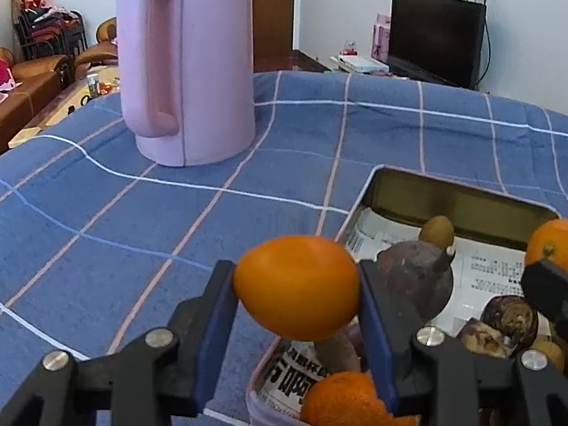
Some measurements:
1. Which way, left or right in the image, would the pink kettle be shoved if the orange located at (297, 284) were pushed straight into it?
Left.
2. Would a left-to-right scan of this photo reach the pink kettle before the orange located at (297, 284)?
Yes.
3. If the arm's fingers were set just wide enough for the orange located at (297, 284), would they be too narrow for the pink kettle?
Yes.
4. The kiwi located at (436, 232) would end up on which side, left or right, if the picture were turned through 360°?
Right.
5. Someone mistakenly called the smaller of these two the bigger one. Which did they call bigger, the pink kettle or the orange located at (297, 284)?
The orange.
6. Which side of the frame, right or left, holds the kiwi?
Right.
